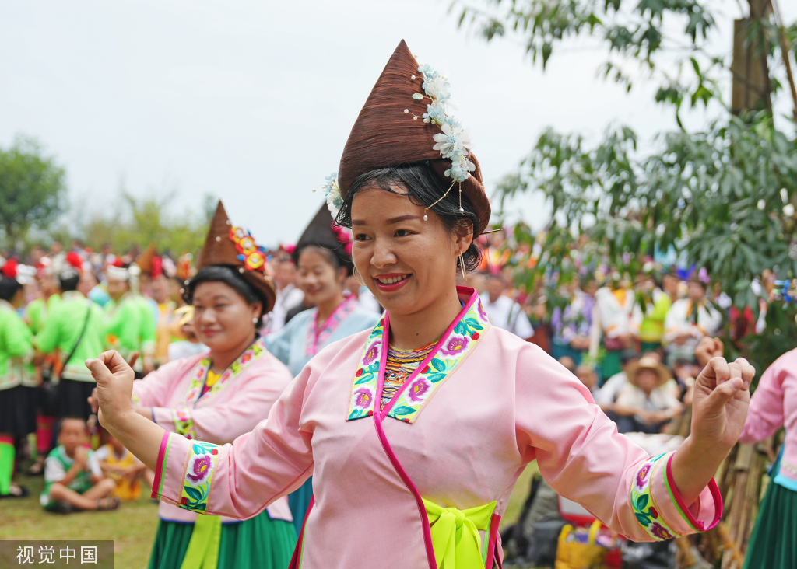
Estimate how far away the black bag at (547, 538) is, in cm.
479.7
